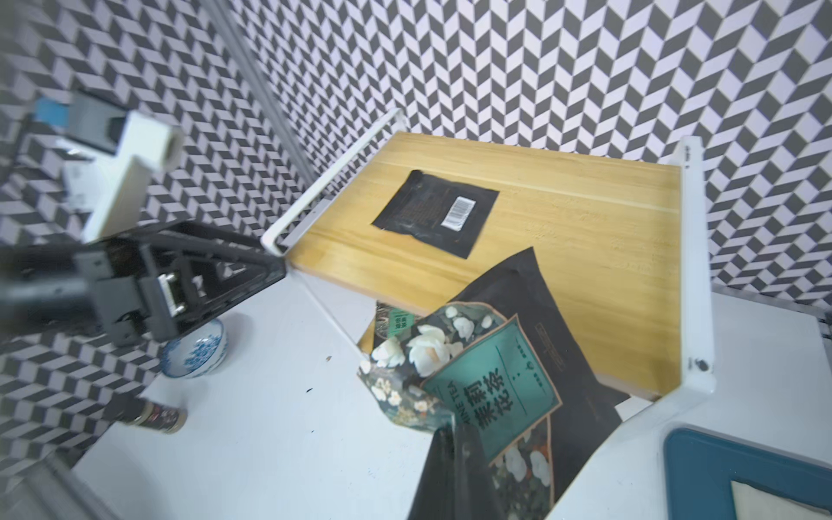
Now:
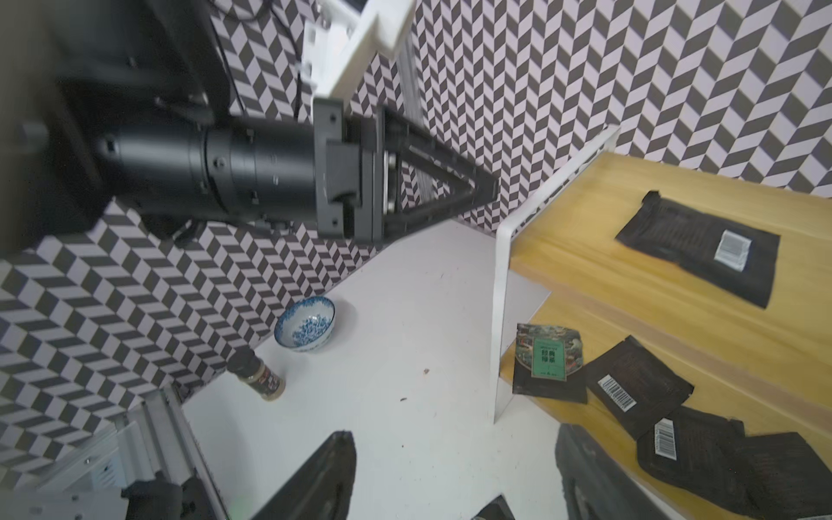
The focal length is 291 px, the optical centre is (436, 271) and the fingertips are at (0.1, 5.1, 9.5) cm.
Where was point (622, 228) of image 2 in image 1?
[380, 212]
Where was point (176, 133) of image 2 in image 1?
out of view
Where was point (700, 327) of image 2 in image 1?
[416, 285]
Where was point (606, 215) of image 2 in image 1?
[378, 200]
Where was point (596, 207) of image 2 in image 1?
[373, 193]
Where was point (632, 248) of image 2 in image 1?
[384, 229]
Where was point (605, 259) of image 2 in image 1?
[363, 243]
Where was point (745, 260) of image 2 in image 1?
[465, 220]
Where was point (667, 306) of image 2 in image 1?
[396, 274]
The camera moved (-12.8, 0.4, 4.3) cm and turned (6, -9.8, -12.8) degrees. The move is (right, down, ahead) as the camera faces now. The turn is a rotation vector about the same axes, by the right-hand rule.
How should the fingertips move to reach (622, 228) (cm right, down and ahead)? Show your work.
In image 1: (380, 212)
Lens distortion: small
Corrected for the turn = (380, 212) rotated by (-6, 9.8, 12.8) degrees = (441, 239)
Shift in x = 441 - 622 = -181 px
Pixels from centre = 441 - 436 = 5 px
Depth = (focal length * move right - pixels from centre * move ahead) / shift = (291 * (-12.8) - 5 * 4.3) / (-181) = (-3724.8 - 21.5) / (-181) = -3746.3 / (-181) = 20.7 cm
Right of the camera ≈ 13.1 cm
Down from the camera ≈ -2.9 cm
Offset = (right, down, depth) - fingertips = (13.1, -2.9, 20.7) - (0.1, 5.1, 9.5) = (13.0, -8.0, 11.2) cm
Between the fingers? no
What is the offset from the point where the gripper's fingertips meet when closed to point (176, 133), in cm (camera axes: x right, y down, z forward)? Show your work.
In image 1: out of view, so can't triangulate
Estimated depth ≈ 14.8 cm
Right of the camera ≈ -13.3 cm
Down from the camera ≈ -6.6 cm
Offset = (right, down, depth) - fingertips = (-13.3, -6.6, 14.8) - (0.1, 5.1, 9.5) = (-13.4, -11.7, 5.3) cm
Between the fingers? no
